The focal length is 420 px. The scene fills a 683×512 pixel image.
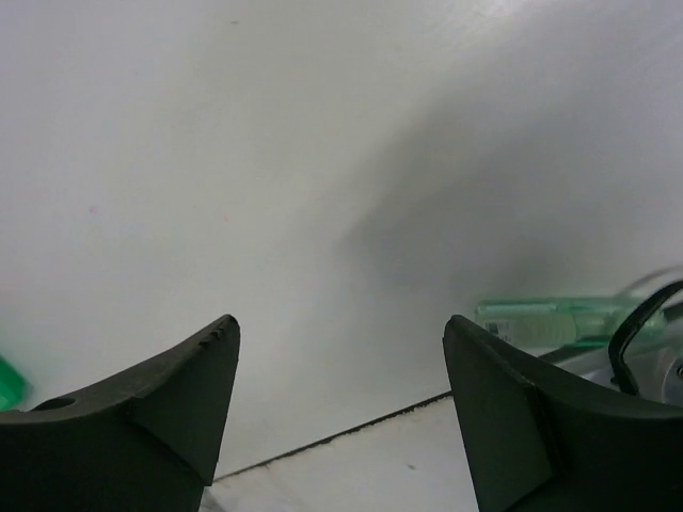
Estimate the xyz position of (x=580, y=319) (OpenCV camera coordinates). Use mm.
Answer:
(111, 29, 198)

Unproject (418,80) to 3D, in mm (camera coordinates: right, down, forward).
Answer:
(32, -79, 184)

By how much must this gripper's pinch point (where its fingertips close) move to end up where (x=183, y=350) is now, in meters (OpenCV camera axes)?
(-0.040, 0.000, -0.041)

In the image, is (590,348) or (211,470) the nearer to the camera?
(211,470)

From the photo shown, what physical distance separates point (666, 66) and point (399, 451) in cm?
27.3

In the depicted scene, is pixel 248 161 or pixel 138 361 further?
pixel 138 361

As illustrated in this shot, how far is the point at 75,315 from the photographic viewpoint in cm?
40.7

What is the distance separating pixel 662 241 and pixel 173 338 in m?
0.345

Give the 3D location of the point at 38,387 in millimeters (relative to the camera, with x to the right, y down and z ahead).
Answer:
(-394, 165, 531)

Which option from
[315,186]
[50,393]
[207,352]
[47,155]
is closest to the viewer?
[207,352]

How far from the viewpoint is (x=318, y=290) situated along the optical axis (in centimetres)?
26.6

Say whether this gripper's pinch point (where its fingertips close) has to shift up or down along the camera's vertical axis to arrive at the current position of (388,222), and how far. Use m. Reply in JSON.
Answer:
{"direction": "up", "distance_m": 0.043}

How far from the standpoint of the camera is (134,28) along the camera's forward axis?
22.8 centimetres

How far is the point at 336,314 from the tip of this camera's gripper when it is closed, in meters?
0.122

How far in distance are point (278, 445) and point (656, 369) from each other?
297 mm

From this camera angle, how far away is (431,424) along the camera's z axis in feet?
0.916

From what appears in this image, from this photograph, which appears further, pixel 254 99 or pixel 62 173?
pixel 62 173

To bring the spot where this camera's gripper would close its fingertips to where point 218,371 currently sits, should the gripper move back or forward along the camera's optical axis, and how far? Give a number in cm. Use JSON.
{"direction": "back", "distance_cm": 2.6}

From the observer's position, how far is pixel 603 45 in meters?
0.154

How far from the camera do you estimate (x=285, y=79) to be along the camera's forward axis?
0.208 metres

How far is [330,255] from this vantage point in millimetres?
249

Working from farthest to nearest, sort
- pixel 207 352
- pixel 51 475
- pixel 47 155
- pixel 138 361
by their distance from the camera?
1. pixel 138 361
2. pixel 47 155
3. pixel 207 352
4. pixel 51 475

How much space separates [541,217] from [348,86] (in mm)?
108

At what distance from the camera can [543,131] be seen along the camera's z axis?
0.175 meters

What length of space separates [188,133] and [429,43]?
0.148 m

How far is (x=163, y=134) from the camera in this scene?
0.255 m

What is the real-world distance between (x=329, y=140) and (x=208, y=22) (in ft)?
0.277
